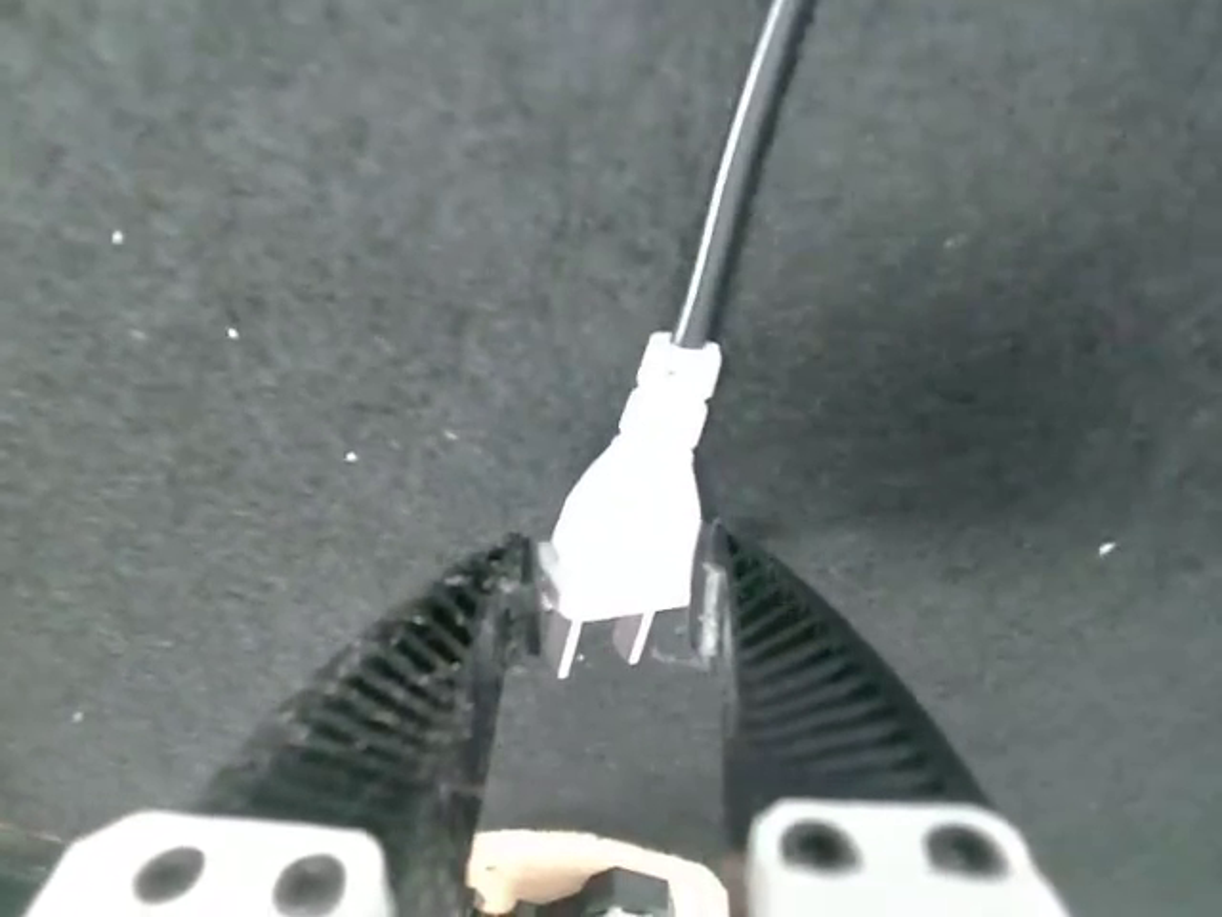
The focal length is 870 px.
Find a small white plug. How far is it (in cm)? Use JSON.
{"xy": [617, 558], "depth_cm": 12.4}
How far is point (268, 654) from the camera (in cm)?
15.3
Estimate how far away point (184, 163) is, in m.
0.105
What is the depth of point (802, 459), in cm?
12.3
